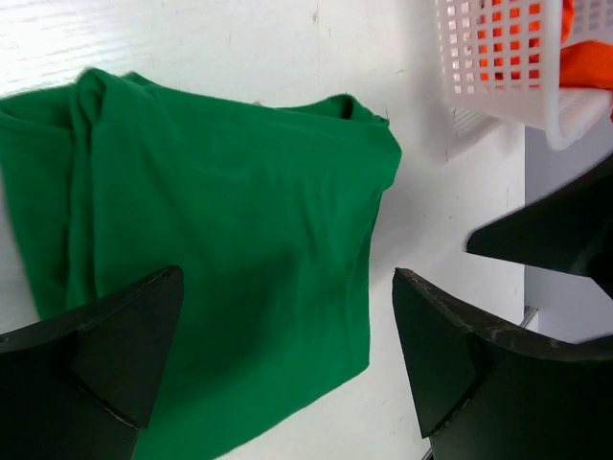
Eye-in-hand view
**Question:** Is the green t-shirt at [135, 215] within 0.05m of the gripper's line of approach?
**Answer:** No

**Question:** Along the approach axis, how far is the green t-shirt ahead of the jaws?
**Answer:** 0.028m

